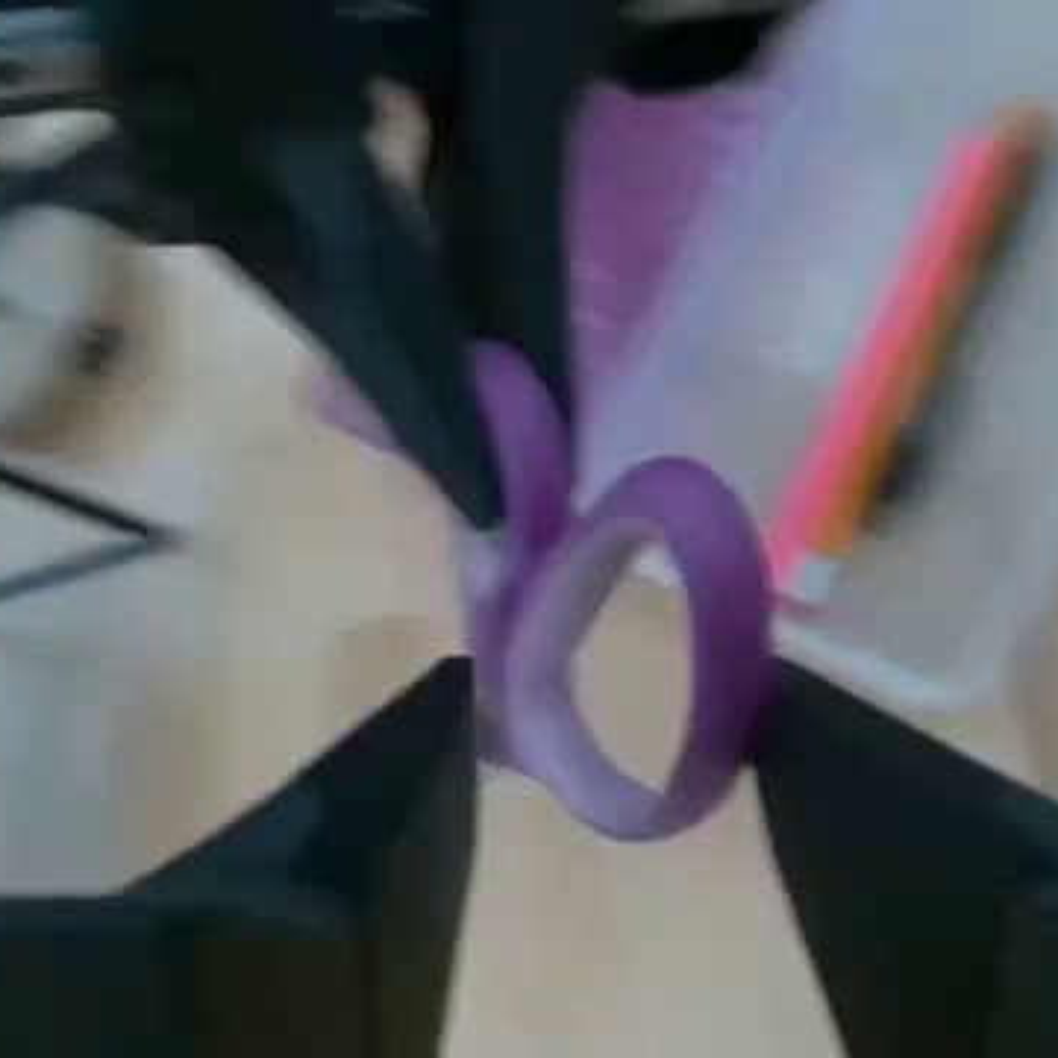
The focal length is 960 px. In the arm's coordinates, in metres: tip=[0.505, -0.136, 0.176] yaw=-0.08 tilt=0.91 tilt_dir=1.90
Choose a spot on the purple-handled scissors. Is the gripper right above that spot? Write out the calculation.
Purple-handled scissors: pixel (545, 568)
Going straight down, the gripper lands at: (668, 734)
Offset right in the picture ≈ -0.014 m
Offset up in the picture ≈ 0.024 m
Picture right, in the arm's axes = (cos(yaw), sin(yaw)) = (cos(-0.08), sin(-0.08)) = (0.997, -0.080)
Picture up, in the arm's axes = (-sin(yaw), cos(yaw)) = (0.080, 0.997)
Move = offset right * picture right + offset up * picture up = -0.014 * (0.997, -0.080) + 0.024 * (0.080, 0.997) = (-0.012, 0.025) m
Target = tip + move = (0.505, -0.136) + (-0.012, 0.025) = (0.493, -0.111) m
Length of the move = sqrt((-0.012)^2 + 0.025^2) = 0.028 m
Lined up (within 0.02 m)? 0.028 >= 0.02, so no
